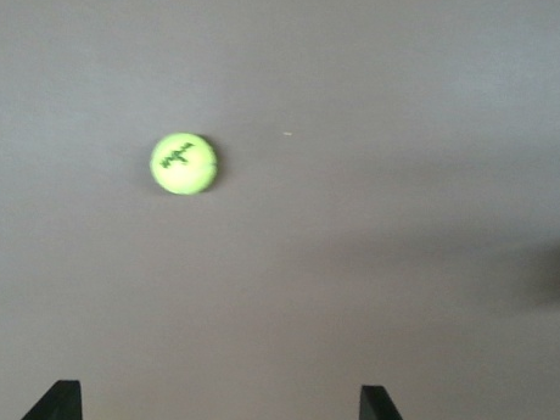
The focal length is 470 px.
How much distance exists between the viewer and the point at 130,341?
1.956ft

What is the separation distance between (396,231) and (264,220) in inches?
6.29

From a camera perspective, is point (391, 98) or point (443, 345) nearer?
point (391, 98)

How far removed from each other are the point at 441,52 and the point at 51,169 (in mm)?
479

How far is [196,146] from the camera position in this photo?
1.689 ft

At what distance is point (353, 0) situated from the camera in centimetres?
54.3

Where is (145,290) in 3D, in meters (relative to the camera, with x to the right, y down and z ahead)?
(-0.171, 0.102, 0.587)

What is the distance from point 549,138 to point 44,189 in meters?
0.606

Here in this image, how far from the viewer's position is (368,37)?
54.9 cm

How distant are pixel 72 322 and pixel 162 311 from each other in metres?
0.121

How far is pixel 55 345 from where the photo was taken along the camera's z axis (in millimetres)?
596

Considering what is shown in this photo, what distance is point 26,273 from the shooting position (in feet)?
1.910

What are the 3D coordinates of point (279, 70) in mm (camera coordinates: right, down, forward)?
(-2, -161, 552)

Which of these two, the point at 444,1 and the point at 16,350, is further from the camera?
the point at 16,350

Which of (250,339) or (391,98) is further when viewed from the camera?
(250,339)

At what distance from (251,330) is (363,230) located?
0.620 ft

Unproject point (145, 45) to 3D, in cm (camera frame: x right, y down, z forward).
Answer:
(-15.6, -19.0, 54.6)

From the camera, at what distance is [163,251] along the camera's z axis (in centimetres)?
58.1

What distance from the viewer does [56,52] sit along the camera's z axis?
54.6 cm

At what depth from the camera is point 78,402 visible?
0.488 feet

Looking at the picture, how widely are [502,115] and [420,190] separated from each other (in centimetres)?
12.4
